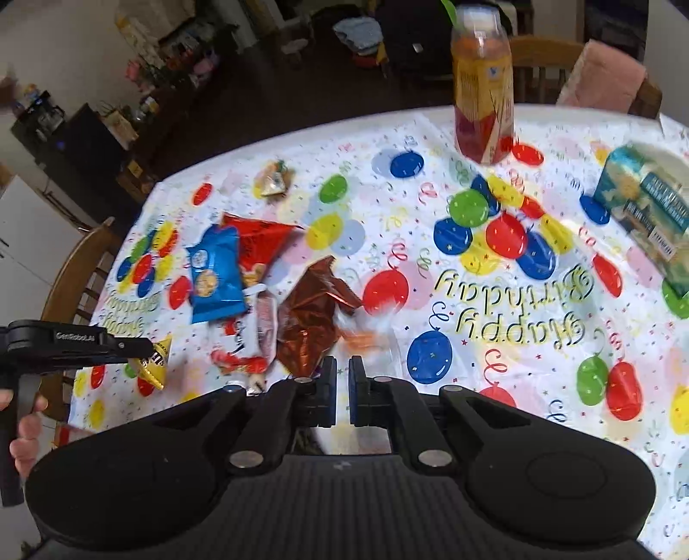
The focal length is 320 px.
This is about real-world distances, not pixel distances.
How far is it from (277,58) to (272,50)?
450 millimetres

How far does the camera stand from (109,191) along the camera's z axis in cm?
176.7

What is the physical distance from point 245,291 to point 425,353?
0.571ft

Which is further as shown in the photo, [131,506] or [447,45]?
[447,45]

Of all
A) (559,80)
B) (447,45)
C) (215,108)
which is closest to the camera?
(559,80)

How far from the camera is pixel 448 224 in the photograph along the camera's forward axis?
1.027 feet

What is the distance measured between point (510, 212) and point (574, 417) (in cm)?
20.4

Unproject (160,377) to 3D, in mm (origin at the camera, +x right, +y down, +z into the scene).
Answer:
(-169, 84, 261)

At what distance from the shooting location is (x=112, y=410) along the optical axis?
1.070 ft

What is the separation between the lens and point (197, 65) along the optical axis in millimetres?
2655

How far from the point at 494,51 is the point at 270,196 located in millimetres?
327

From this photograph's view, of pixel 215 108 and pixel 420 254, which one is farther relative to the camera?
pixel 215 108

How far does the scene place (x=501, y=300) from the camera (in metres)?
0.260

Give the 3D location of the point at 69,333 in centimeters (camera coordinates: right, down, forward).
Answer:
(-18.9, 3.2, 16.4)

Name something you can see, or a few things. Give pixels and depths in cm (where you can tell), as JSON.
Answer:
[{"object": "orange drink bottle", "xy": [485, 95], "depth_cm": 25.8}, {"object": "small orange snack", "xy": [362, 338], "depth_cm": 27.9}, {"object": "yellow packet", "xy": [156, 360], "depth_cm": 26.2}, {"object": "teal box", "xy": [646, 207]}]

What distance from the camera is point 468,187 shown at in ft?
1.070

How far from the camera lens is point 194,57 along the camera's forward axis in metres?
2.586

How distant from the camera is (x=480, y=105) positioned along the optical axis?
0.271 m
